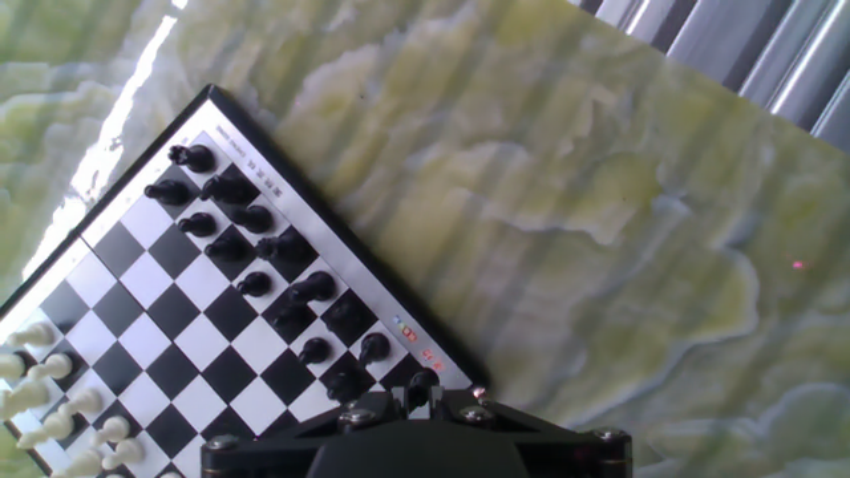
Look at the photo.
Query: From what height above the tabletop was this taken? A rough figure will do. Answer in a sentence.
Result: It's 31 centimeters up.
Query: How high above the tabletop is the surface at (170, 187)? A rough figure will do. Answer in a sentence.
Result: Its height is 2 centimeters.
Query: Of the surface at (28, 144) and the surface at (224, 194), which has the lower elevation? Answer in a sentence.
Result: It's the surface at (28, 144).
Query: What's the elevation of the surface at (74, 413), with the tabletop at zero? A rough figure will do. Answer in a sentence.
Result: It's 2 centimeters up.
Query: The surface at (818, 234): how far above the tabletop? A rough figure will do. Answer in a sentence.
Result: It's 0 centimeters up.
